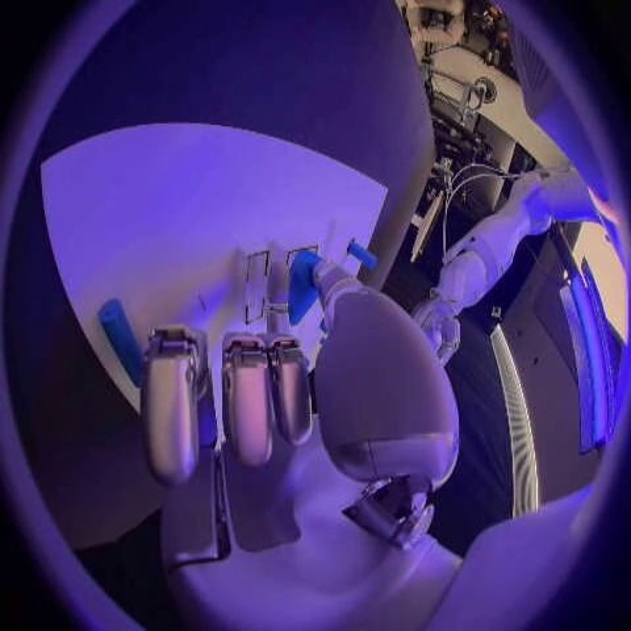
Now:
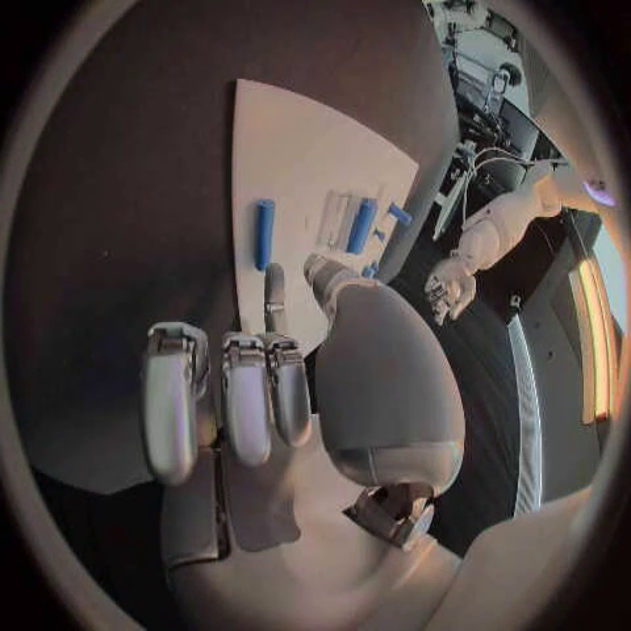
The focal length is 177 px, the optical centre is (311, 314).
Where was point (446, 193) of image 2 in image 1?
[422, 214]
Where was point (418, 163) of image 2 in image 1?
[387, 188]
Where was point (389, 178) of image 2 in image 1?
[345, 211]
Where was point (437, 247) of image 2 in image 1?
[415, 269]
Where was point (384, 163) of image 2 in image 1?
[334, 193]
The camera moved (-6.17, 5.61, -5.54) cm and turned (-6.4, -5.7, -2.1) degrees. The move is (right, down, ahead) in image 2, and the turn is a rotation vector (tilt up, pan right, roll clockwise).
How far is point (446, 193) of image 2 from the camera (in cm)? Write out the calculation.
Match in image 1: (422, 214)
Lens distortion: too large to triangulate
Depth by eye ≈ 116.7 cm
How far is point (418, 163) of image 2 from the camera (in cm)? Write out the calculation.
Match in image 1: (387, 188)
Lens distortion: too large to triangulate
Depth by eye ≈ 29.3 cm
